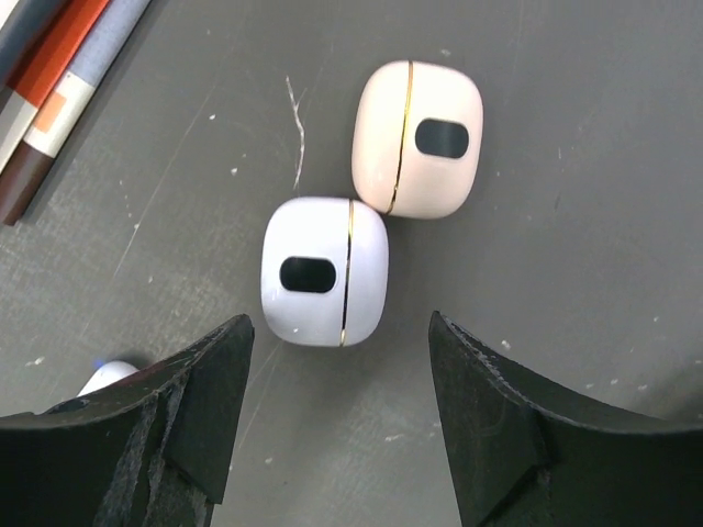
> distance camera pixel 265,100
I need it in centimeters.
16.0
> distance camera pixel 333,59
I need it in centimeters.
16.0
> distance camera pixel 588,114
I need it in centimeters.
17.2
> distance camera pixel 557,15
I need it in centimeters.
16.6
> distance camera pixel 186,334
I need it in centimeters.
16.7
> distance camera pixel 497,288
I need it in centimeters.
17.7
